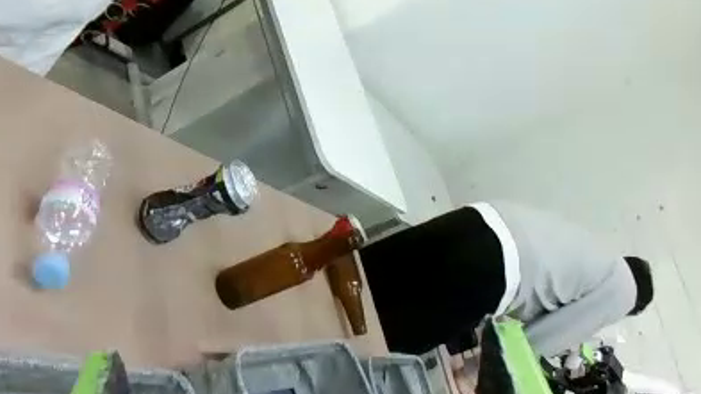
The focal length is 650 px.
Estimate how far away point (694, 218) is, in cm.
321.4
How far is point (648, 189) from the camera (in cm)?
341.8
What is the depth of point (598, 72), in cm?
318.7
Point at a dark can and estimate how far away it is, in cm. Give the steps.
Location: (225, 193)
Endpoints: (139, 227), (253, 180)
Size in pixels = sqrt((253 - 139)**2 + (227 - 180)**2) = 123 px
Physical size ~ 13.7 cm
Distance from the camera = focal length * physical size / size in pixels = 650 * 13.7 / 123 = 72.4 cm
